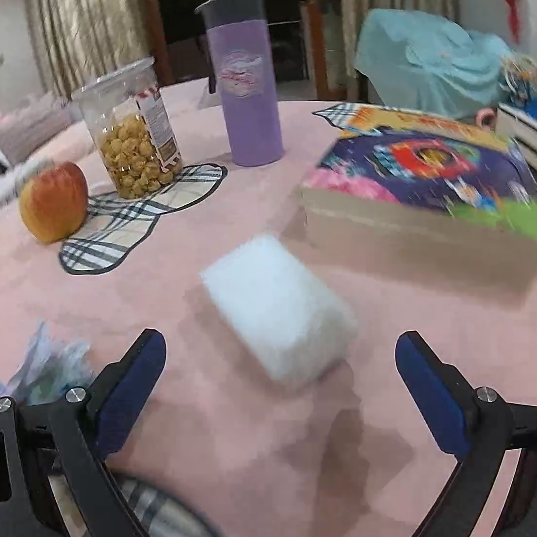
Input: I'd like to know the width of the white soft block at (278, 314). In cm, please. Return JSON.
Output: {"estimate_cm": 4.8}
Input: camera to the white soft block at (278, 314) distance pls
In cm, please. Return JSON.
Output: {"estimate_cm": 13.2}
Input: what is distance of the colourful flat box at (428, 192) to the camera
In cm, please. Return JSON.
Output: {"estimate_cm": 17.3}
